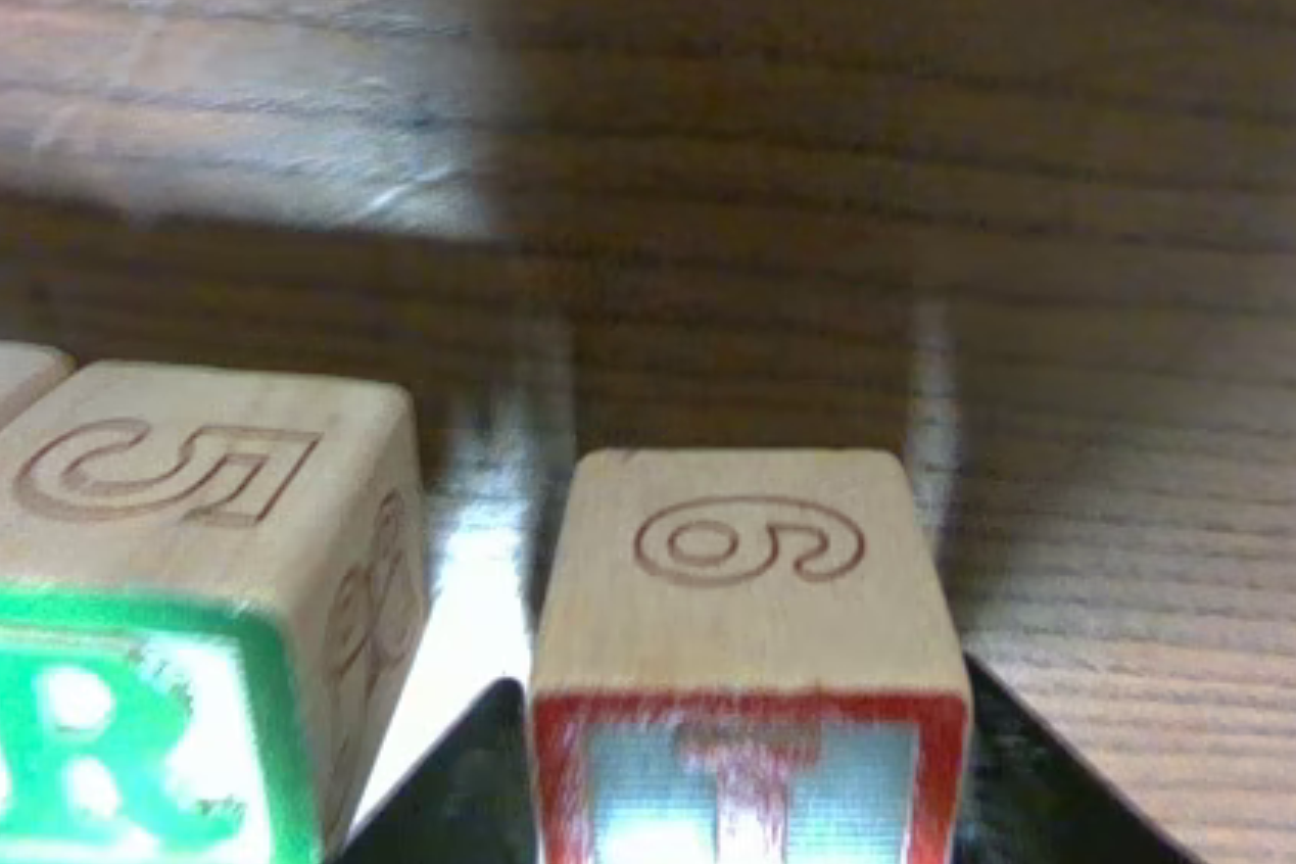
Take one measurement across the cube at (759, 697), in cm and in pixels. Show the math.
Actual size ≈ 3.0 cm
Opposite edges: (534, 697), (969, 697)
Size in pixels = 969 - 534 = 435 px
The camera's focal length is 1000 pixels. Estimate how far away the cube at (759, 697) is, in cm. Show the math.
Depth = focal length * actual size / size in pixels = 1000 * 3.0 / 435 = 6.9 cm
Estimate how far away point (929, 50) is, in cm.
7.5
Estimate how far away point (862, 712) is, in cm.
6.8
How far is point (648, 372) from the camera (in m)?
0.088
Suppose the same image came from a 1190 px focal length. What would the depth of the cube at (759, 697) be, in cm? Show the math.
Depth = focal length * actual size / size in pixels = 1190 * 3.0 / 435 = 8.2 cm
